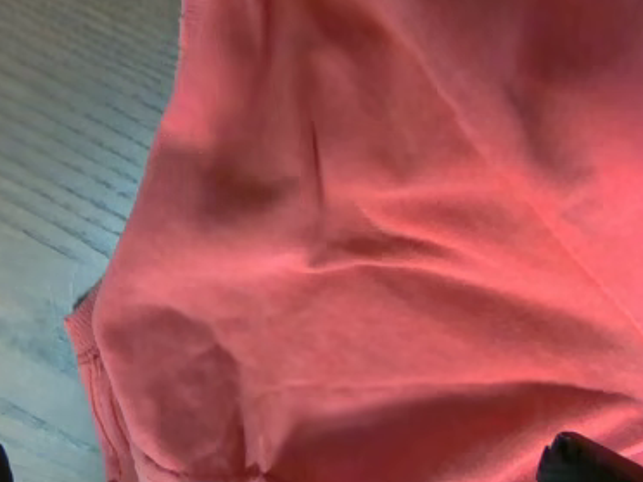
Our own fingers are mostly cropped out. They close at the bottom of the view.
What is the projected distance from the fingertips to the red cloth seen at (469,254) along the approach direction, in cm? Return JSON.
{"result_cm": 8.8}
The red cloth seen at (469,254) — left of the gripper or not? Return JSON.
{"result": false}
